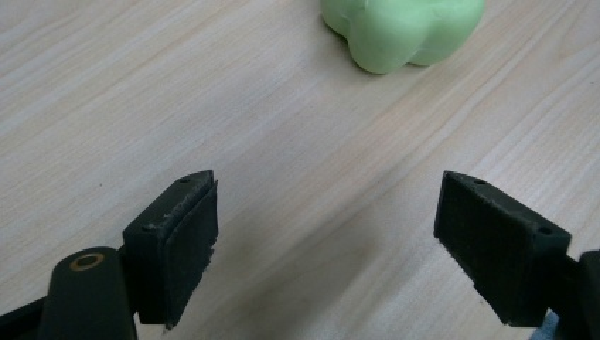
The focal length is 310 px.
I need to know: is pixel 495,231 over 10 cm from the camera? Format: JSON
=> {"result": false}
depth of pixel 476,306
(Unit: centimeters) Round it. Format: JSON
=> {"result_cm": 12}
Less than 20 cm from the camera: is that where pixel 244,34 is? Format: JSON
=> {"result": true}
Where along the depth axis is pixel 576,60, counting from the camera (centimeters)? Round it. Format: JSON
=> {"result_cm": 15}
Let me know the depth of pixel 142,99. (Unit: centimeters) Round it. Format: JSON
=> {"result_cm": 13}
